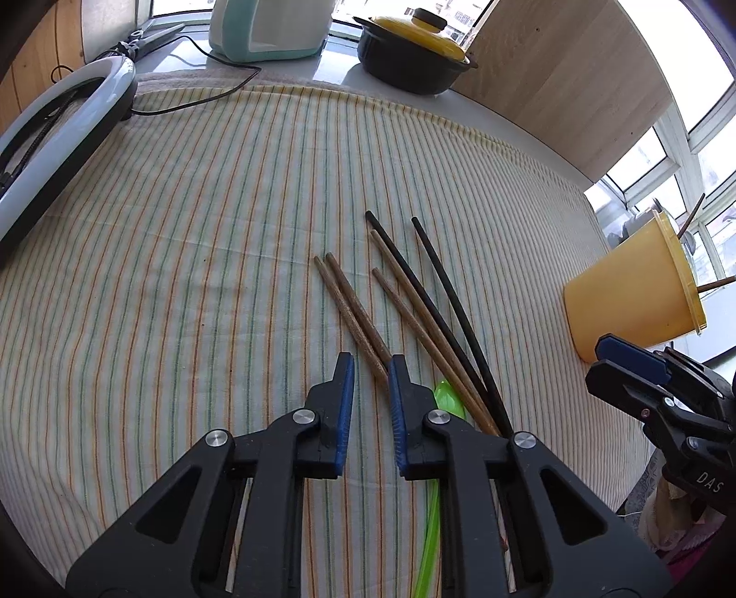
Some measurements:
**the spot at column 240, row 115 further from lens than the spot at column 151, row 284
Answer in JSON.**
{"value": true}

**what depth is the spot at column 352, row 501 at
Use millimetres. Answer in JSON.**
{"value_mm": 112}

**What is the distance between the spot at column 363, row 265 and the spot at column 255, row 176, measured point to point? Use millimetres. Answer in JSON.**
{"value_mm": 95}

